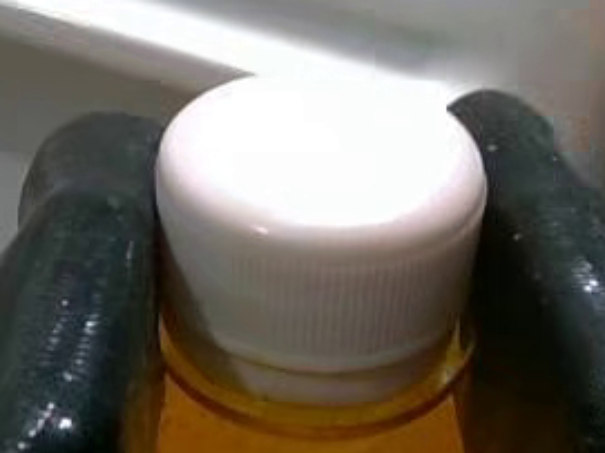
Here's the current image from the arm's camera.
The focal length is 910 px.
What's the minimum gripper opening that fits around the white cap at column 318, row 206? Roughly 2.5cm.
